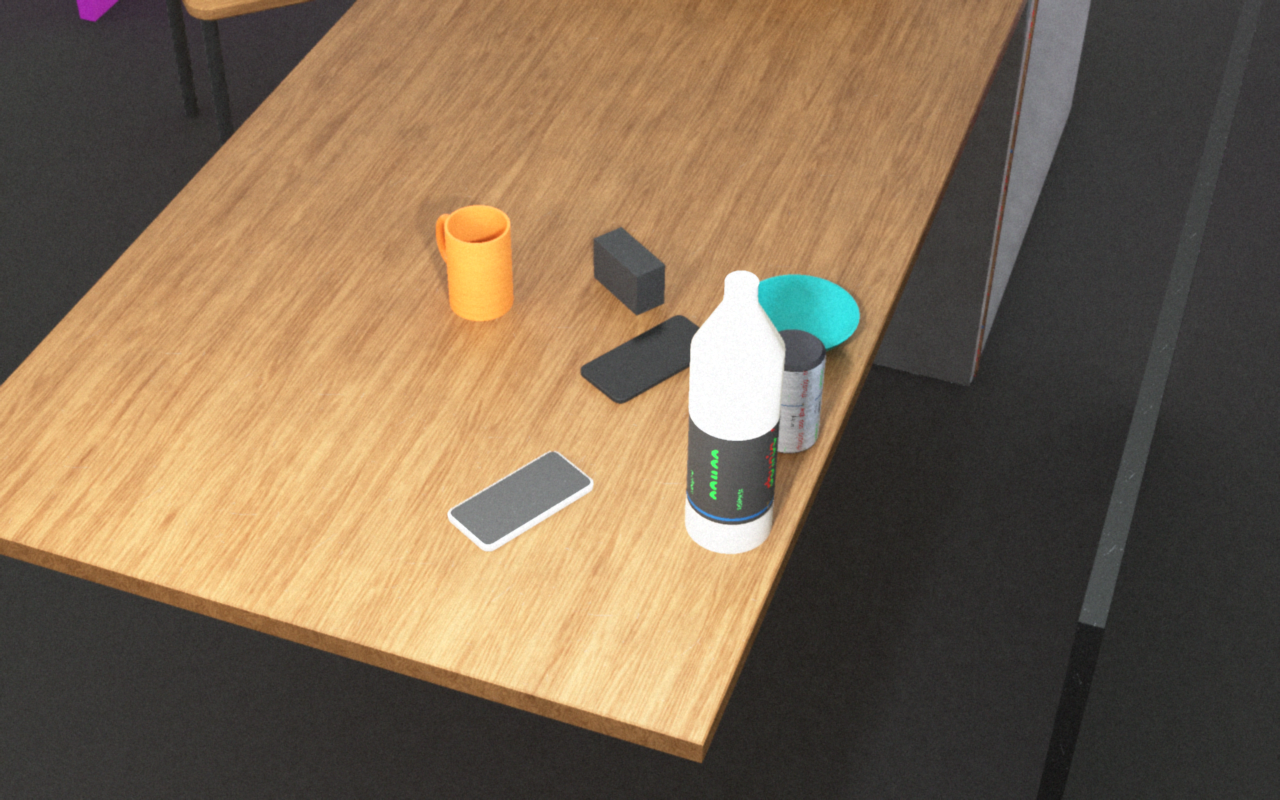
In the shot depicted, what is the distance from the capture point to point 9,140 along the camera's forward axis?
382.8cm

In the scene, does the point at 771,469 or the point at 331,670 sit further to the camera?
the point at 331,670

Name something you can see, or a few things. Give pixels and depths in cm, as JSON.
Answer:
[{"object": "bowl", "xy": [809, 307], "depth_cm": 223.8}, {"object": "can", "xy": [801, 390], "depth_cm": 200.4}]

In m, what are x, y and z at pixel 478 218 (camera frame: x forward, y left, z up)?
(2.216, 0.182, 0.205)

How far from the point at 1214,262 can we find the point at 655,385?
1779 millimetres

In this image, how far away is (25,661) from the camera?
284.5cm

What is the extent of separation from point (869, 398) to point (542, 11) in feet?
3.065

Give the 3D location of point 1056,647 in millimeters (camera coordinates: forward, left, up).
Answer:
(2883, -612, -364)

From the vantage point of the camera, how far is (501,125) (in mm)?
2519

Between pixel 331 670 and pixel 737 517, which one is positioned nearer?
pixel 737 517

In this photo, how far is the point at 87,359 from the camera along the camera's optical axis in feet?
7.119

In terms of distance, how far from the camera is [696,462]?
1.901 meters

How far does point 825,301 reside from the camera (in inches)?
87.96

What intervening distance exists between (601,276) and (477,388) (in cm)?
22.6

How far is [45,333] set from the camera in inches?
133.64

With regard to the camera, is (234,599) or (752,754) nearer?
(234,599)

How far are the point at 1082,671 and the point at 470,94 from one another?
133.1 cm

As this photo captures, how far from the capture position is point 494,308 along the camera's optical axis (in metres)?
2.219
